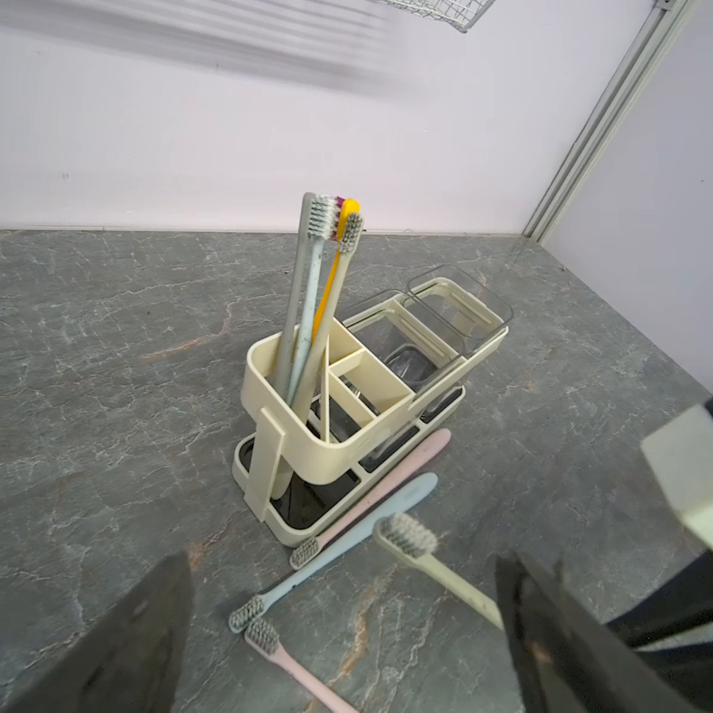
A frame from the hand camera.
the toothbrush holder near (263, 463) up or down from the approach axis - Down
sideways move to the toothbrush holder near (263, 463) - Left 4.5cm
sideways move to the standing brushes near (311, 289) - Left 1.6cm
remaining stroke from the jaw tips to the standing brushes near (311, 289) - 16.8cm
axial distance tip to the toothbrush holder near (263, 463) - 12.6cm
